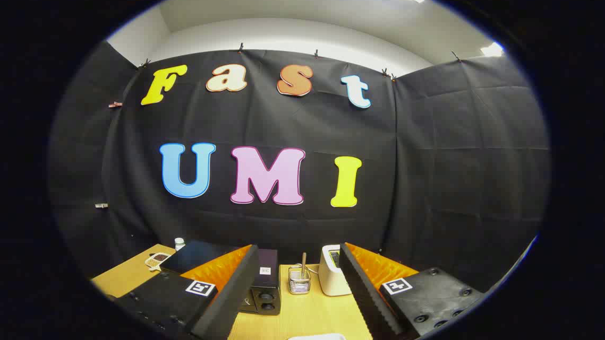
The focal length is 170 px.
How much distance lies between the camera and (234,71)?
0.821 meters

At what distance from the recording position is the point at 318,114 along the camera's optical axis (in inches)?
36.10

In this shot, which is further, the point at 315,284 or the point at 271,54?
the point at 271,54

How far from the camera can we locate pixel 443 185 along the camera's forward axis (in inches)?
28.41

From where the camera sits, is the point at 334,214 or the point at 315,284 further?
the point at 334,214

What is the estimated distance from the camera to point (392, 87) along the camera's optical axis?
1048 millimetres

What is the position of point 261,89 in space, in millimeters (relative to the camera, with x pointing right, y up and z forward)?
(-227, 507, 846)

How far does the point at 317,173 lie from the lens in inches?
35.37

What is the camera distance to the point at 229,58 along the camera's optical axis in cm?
81.4

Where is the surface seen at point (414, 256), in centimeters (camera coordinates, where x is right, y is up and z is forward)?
(69.0, -61.0, 77.6)

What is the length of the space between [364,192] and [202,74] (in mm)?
1283

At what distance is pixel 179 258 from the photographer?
14.06 inches

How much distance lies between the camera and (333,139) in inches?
36.46

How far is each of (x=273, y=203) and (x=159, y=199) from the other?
2.127ft

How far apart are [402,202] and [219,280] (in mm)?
1112

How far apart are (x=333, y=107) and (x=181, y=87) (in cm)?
94.0

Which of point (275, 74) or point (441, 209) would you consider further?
point (275, 74)

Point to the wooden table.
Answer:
[301, 315]
